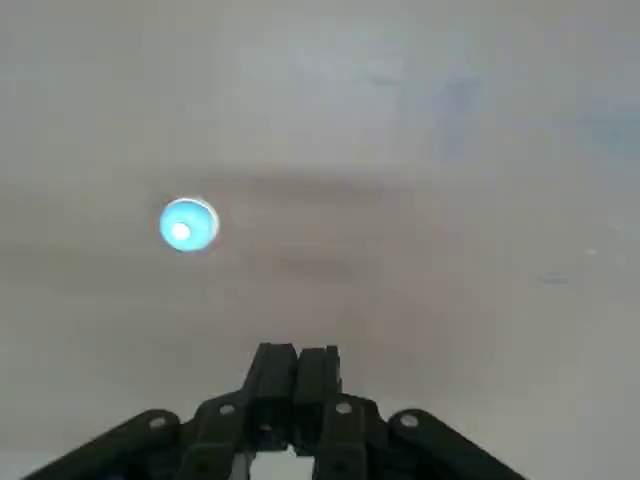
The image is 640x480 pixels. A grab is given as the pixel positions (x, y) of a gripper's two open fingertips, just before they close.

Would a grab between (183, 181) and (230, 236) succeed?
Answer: No

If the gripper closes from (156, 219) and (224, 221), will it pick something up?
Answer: Yes

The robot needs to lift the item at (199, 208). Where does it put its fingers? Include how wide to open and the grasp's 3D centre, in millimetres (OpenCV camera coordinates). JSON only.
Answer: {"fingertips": [[166, 195], [214, 249]], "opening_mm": 82, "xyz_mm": [-156, -25, 455]}

